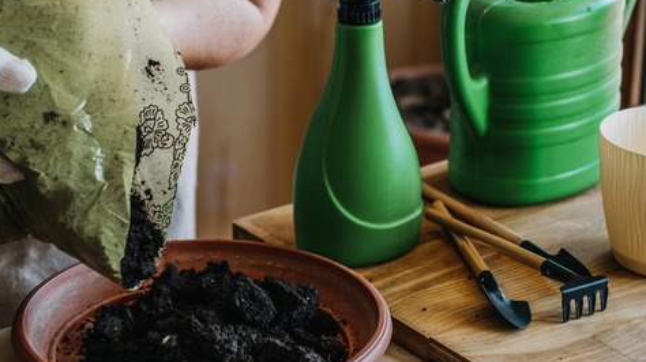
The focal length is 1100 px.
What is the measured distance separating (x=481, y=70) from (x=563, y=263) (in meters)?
0.25

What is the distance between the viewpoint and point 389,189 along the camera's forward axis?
1.15m

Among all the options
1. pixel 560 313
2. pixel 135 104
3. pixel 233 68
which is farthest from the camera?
pixel 233 68

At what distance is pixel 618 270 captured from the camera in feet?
3.84

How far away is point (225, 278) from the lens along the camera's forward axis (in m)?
1.04

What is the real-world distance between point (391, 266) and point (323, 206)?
0.33ft

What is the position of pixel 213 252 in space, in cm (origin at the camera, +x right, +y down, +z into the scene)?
(-11, 7, 114)

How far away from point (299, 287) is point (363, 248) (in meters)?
0.14

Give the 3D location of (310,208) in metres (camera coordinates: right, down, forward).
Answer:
(-0.01, 0.03, 1.16)

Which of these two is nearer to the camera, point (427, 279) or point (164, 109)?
point (164, 109)

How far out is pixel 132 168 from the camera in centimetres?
87

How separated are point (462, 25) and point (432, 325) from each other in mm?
357

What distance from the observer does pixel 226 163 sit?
9.44ft

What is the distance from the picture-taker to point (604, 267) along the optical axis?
3.87 feet

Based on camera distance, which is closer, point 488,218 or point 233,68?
point 488,218

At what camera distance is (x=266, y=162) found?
2951 millimetres

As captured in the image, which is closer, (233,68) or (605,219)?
(605,219)

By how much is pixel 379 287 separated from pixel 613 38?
451 millimetres

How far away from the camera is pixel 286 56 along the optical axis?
2852mm

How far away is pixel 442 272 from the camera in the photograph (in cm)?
116

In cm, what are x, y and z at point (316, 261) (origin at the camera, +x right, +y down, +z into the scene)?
(-1, 8, 110)

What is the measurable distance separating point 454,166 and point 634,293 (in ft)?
1.01

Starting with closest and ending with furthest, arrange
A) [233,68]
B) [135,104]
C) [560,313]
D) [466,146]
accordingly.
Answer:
[135,104] → [560,313] → [466,146] → [233,68]
